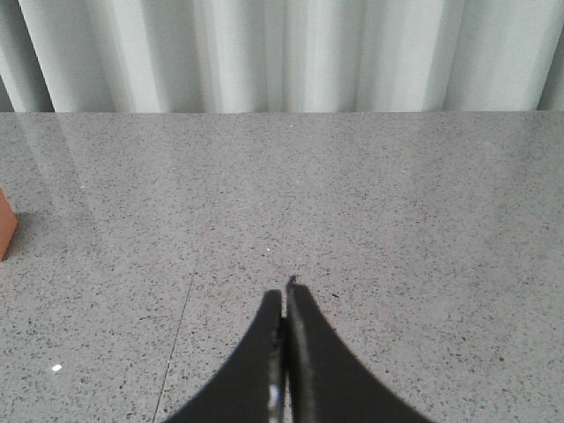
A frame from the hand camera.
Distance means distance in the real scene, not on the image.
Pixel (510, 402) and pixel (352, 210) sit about 0.222 meters from each other.
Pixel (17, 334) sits 0.335 meters from the camera.
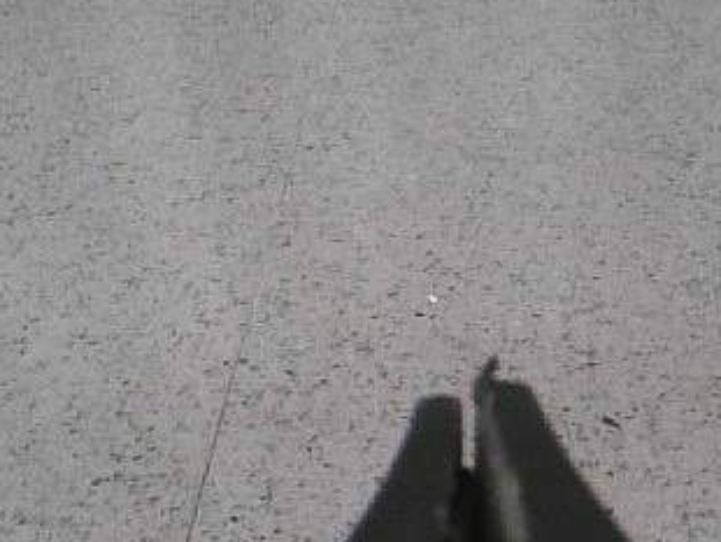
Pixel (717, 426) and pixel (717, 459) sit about 0.013 meters from each other.
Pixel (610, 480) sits 0.345 meters from the camera.
